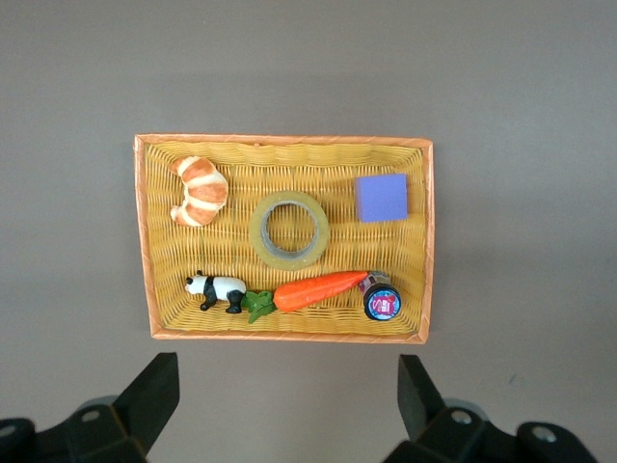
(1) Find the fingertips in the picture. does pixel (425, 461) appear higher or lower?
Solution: Lower.
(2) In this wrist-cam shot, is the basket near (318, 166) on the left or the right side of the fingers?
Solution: Right.
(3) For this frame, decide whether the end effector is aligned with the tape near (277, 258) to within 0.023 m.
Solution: No.
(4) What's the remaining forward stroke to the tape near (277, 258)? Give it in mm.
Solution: 360 mm.
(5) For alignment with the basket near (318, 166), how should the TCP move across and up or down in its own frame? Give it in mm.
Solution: 20 mm to the right, then 130 mm up.
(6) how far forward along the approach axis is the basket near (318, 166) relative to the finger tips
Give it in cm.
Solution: 40.1 cm.
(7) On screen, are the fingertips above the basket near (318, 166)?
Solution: No.
